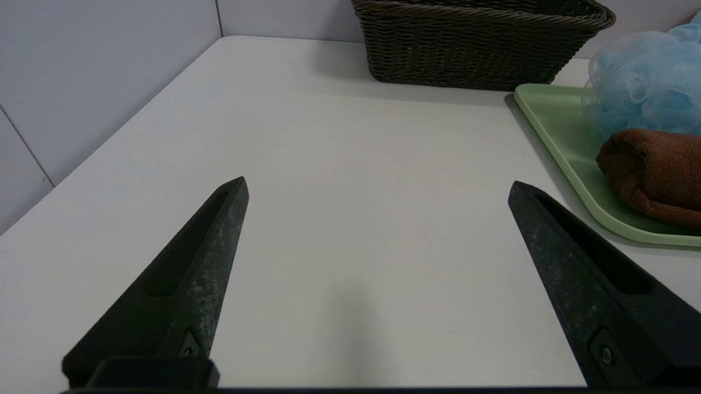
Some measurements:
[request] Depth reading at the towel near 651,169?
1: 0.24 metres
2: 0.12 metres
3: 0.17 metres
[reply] 1
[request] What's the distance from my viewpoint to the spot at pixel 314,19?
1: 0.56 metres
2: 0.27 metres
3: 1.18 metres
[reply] 1
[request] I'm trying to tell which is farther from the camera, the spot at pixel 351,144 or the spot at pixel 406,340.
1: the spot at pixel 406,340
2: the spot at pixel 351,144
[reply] 2
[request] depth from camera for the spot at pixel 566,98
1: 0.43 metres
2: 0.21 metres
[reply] 1
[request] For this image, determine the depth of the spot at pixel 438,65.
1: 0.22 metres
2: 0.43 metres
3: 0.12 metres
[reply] 2
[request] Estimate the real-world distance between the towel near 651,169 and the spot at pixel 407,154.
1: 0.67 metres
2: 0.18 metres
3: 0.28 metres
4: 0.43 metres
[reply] 2
